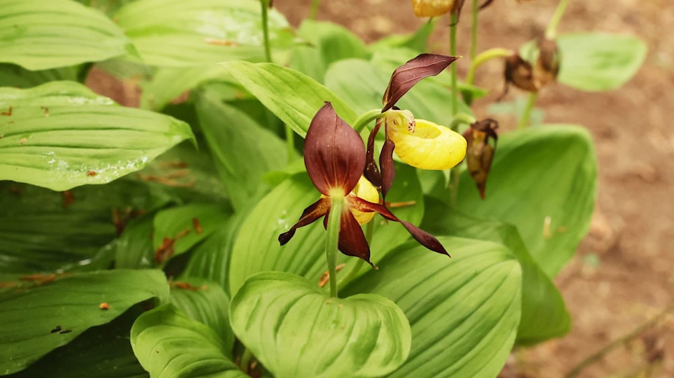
Ranking the slender stem at pixel (453, 66) and the yellow lady's slipper orchid at pixel (424, 142) by distance from the camera, which comes out farther?
It would be the slender stem.
What's the distance from my viewpoint to the orchid flower at pixel (344, 186), in centimetres?
It's roughly 36.8 centimetres from the lens.
Distance of the dark maroon petal at pixel (408, 225) from the lens, in centimetres?
Approximately 36.5 centimetres.
In terms of depth, which comes first from the camera: the spot at (83, 158) or the spot at (566, 202)?
The closer one is the spot at (83, 158).
depth from camera for the spot at (521, 211)
I need it in centimetres.
Looks like 56.1 centimetres.
Straight-line distance, the dark maroon petal at pixel (408, 225) to the yellow lady's slipper orchid at pixel (424, 142), in centimetres?
I get 4.0 centimetres.
Estimate the distance between the camera and the spot at (340, 201). I need it in centimetres.
37.0 centimetres from the camera.
